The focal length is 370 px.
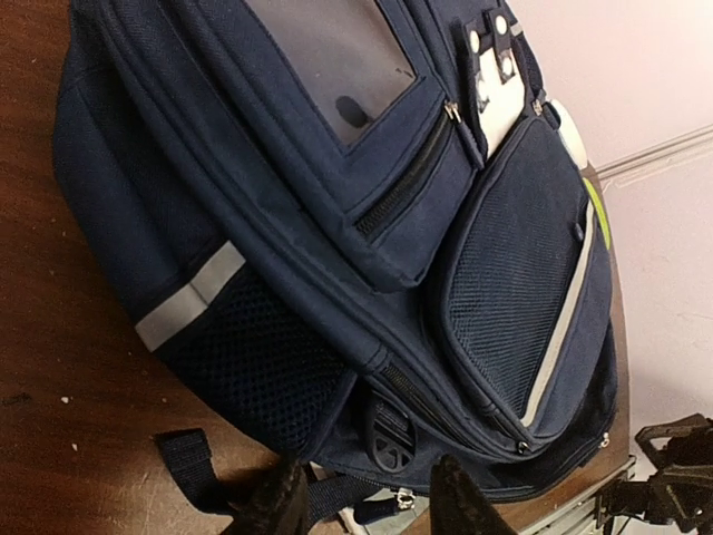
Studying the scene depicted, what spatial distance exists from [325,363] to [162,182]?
91 millimetres

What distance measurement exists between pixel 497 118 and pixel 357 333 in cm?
18.0

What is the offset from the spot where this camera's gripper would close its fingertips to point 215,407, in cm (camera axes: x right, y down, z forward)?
(-5.3, -0.9, 2.4)

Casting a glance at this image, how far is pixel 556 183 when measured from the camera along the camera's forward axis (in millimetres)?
256

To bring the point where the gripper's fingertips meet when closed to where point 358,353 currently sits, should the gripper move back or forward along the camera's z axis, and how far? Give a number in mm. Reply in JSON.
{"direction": "forward", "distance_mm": 47}

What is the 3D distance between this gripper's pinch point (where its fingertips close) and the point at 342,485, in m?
0.097

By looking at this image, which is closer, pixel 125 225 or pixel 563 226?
pixel 125 225

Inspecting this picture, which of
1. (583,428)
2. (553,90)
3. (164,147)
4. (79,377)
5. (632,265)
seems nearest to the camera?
(164,147)

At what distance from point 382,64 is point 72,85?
0.125 metres

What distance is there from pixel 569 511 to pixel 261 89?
1.849ft

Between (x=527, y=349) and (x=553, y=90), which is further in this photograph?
(x=553, y=90)

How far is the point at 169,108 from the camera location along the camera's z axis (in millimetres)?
95

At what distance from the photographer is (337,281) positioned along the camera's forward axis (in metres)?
0.134

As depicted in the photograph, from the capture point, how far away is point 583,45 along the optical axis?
1.690 ft

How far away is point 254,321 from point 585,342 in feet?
0.743

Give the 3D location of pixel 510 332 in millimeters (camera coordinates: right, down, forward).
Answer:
(76, 29, 187)

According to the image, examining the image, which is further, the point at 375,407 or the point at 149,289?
the point at 375,407

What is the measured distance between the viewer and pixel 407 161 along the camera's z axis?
0.141 m

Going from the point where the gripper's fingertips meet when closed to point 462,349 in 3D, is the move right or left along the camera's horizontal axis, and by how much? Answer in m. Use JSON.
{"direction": "right", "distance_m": 0.043}

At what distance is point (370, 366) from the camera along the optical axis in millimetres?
144

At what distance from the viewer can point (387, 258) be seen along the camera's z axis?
14.1cm

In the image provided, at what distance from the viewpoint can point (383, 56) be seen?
0.145 metres

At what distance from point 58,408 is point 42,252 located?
0.073 meters

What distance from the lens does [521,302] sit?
19.7 centimetres

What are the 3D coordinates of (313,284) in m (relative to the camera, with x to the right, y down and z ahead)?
(-0.018, 0.002, 0.128)

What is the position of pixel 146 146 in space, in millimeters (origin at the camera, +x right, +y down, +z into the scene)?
(-76, -46, 110)

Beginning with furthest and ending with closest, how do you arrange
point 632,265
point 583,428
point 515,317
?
point 632,265, point 583,428, point 515,317
